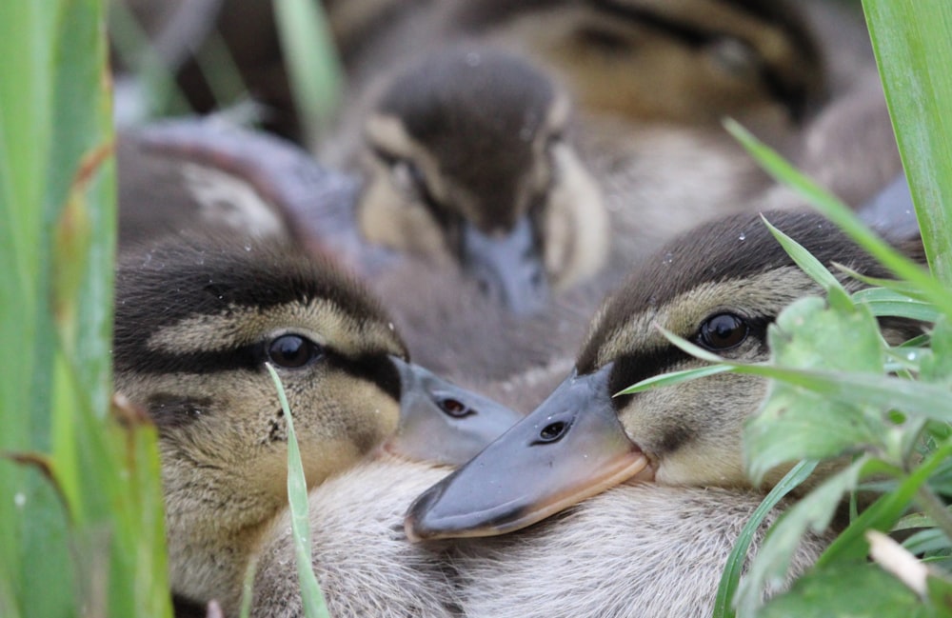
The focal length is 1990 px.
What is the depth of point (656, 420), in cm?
27.7
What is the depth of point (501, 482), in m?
0.275
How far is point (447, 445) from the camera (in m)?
0.301
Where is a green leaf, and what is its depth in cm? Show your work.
Location: (806, 409)
Edge pixels: (759, 480), (846, 305)
Size in pixels = √((846 − 759)² + (480 − 305)²) = 195 px
True size ≈ 2.2 cm
Distance from the camera = focal length × true size ÷ size in pixels = 1990 × 2.2 ÷ 195 = 22.5 cm
